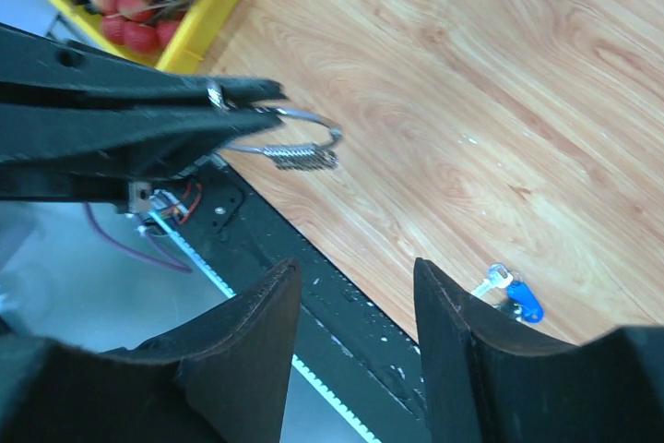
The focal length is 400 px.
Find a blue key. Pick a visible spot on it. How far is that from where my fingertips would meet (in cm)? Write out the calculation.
Where the fingertips would meet: at (340, 267), depth ~ 14.9 cm
Blue key: at (519, 293), depth ~ 42.0 cm
Forward = object depth - fingertip depth = 42.0 - 14.9 = 27.1 cm
Right of the fingertips ~ 18.0 cm
Down from the fingertips ~ 6.0 cm
Straight-line distance = sqrt(forward**2 + right**2 + down**2) = sqrt(27.1**2 + 18.0**2 + 6.0**2) = 33.1 cm
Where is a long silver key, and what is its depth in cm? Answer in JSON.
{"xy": [497, 281], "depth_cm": 42.8}
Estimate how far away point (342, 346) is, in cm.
47.5
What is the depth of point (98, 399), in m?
0.041
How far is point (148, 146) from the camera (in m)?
0.183
